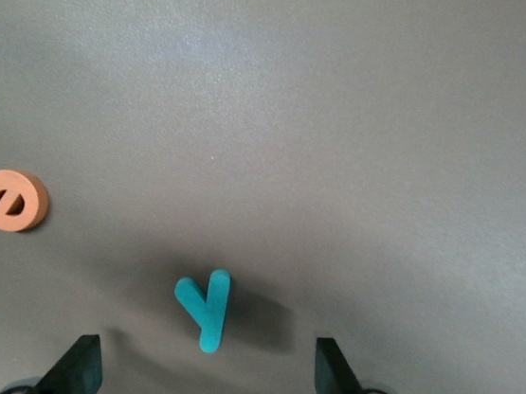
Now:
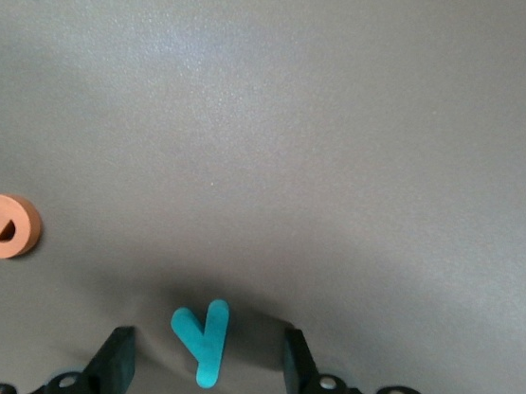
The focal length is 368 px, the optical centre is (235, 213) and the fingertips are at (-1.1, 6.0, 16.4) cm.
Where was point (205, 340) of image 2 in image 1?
[207, 307]
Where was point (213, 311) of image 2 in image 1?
[215, 279]
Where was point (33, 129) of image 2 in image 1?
[38, 106]
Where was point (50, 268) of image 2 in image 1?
[58, 241]
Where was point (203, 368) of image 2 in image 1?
[205, 335]
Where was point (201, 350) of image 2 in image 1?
[203, 318]
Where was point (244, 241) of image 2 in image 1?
[245, 214]
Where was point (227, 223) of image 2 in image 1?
[228, 196]
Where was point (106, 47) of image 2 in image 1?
[107, 25]
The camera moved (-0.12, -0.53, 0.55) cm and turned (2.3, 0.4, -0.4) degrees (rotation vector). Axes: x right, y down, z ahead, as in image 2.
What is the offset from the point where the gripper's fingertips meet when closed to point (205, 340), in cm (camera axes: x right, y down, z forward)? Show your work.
Same point in image 1: (207, 307)
Lens distortion: small
Corrected for the turn = (207, 307) rotated by (-2.3, -0.4, 0.4) degrees = (203, 323)
Disparity in y = 323 - 340 = -17 px
Pixels from centre = 323 - 213 = 110 px
Depth = (focal length × move down - pixels from centre × move ahead) / disparity = (368 × (-0.53) - 110 × 0.55) / (-17) = (-195.04 - 60.5) / (-17) = -255.54 / (-17) = 15.0 cm
Right of the camera = (x - centre x) × depth / focal length = (205 - 235) × 15.0 / 368 = -1.2 cm
Down from the camera = (y - centre y) × depth / focal length = (340 - 213) × 15.0 / 368 = 5.2 cm
From the fingertips = (right, down, depth) - fingertips = (-1.2, 5.2, 15.0) - (-1.1, 6.0, 16.4) = (-0.1, -0.8, -1.4) cm
Would closing now pinch that exact spot? yes
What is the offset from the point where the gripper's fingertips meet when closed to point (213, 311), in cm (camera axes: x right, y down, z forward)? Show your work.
Same point in image 1: (215, 279)
Lens distortion: small
Corrected for the turn = (215, 279) rotated by (-2.3, -0.4, 0.4) degrees = (212, 294)
Disparity in y = 294 - 311 = -17 px
Pixels from centre = 294 - 213 = 81 px
Depth = (focal length × move down - pixels from centre × move ahead) / disparity = (368 × (-0.53) - 81 × 0.55) / (-17) = (-195.04 - 44.55) / (-17) = -239.59 / (-17) = 14.1 cm
Right of the camera = (x - centre x) × depth / focal length = (213 - 235) × 14.1 / 368 = -0.8 cm
Down from the camera = (y - centre y) × depth / focal length = (311 - 213) × 14.1 / 368 = 3.8 cm
From the fingertips = (right, down, depth) - fingertips = (-0.8, 3.8, 14.1) - (-1.1, 6.0, 16.4) = (0.3, -2.2, -2.3) cm
Would closing now pinch that exact spot? no
